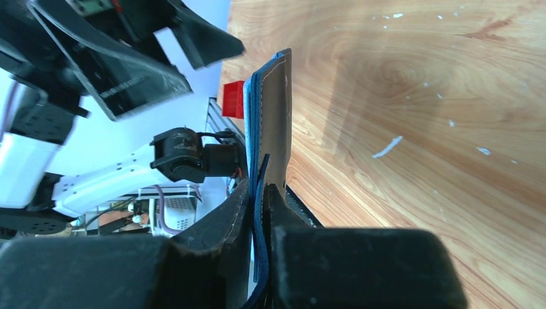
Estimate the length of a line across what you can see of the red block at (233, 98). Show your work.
True size ≈ 6.4 cm
Edges: (233, 82), (233, 116)
Size in the image = 116 − 82 = 34 px
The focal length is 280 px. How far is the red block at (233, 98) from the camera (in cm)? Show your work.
Depth = focal length × true size ÷ size in the image = 280 × 6.4 ÷ 34 = 52.7 cm
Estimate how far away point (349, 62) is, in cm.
27.0
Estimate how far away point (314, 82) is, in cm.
32.3
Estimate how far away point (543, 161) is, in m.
0.138
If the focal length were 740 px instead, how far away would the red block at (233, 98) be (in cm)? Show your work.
Depth = focal length × true size ÷ size in the image = 740 × 6.4 ÷ 34 = 139.3 cm
